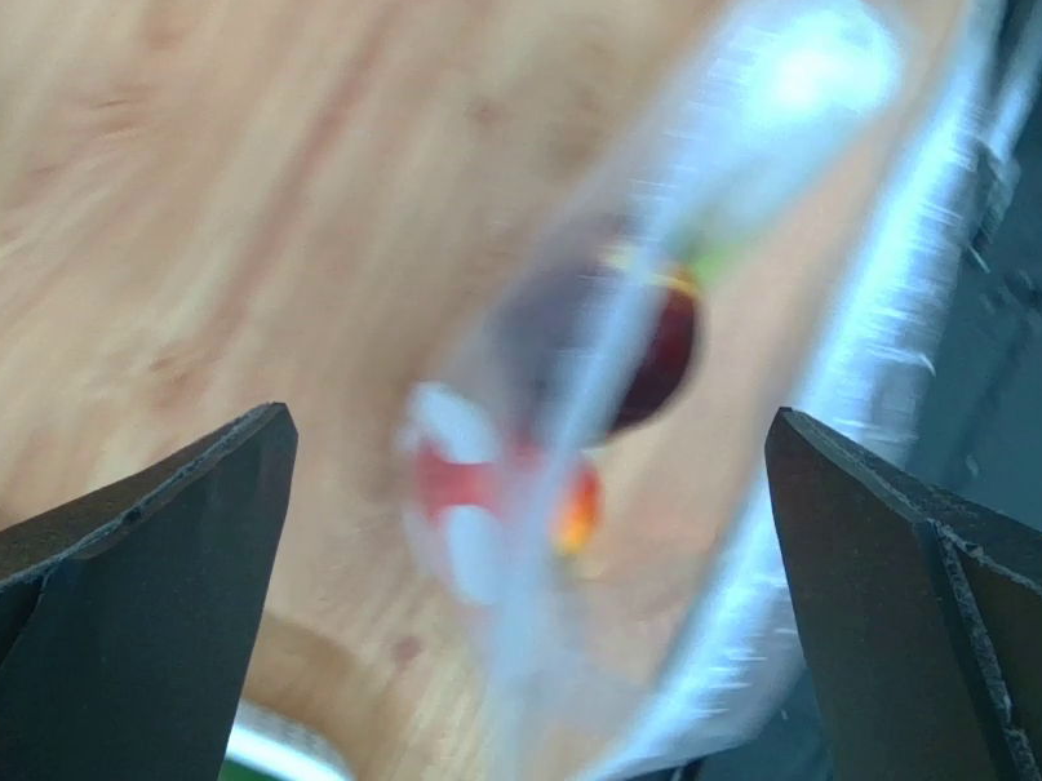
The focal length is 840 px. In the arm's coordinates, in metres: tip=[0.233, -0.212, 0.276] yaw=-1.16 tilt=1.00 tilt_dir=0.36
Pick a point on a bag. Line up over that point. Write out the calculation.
Bag: at (784, 103)
Spot straight below the gripper: (490, 427)
Gap right in the image ≈ 0.072 m
Gap up in the image ≈ 0.087 m
Image right, in the arm's axes = (cos(yaw), sin(yaw)) = (cos(-1.16), sin(-1.16)) = (0.399, -0.917)
Image up, in the arm's axes = (-sin(yaw), cos(yaw)) = (0.917, 0.399)
Move = gap right · image right + gap up · image up = 0.072 · (0.399, -0.917) + 0.087 · (0.917, 0.399) = (0.109, -0.031) m
New position = tip + move = (0.233, -0.212) + (0.109, -0.031) = (0.342, -0.243) m
Length of the move = √(0.109² + (-0.031)²) = 0.113 m
Lined up to begin with (within 0.02 m)? 0.113 ≥ 0.02, so no
